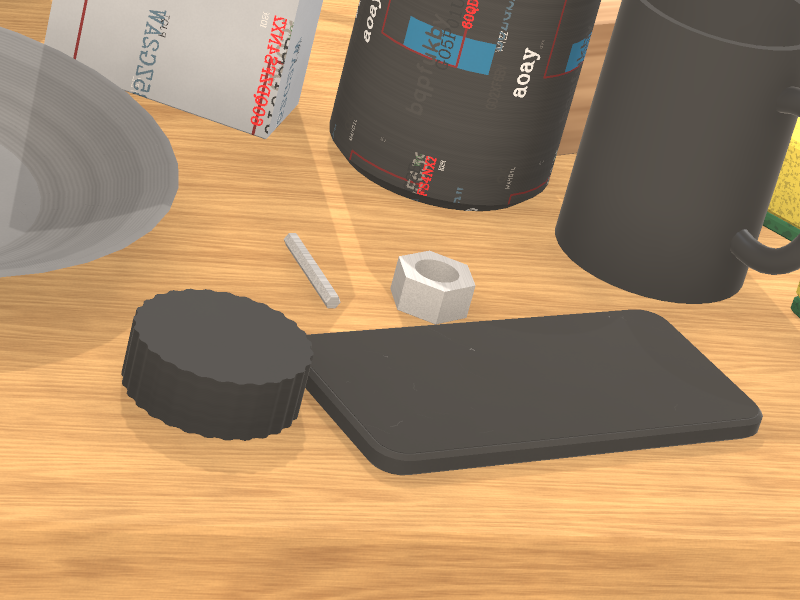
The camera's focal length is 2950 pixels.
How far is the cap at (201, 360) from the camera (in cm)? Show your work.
Physical span ≈ 5.8 cm
Edges: (128, 342), (304, 386)
Apparent span = √((304 − 128)² + (386 − 342)²) = 181 px
Depth = focal length × physical span ÷ apparent span = 2950 × 5.8 ÷ 181 = 94.5 cm
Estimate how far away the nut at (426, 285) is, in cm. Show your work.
Physical span ≈ 2.9 cm
Edges: (393, 276), (471, 298)
Apparent span = √((471 − 393)² + (298 − 276)²) = 81 px
Depth = focal length × physical span ÷ apparent span = 2950 × 2.9 ÷ 81 = 105.6 cm
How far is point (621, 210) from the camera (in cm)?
108.5
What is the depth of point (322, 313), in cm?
102.5
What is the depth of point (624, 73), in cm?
107.3
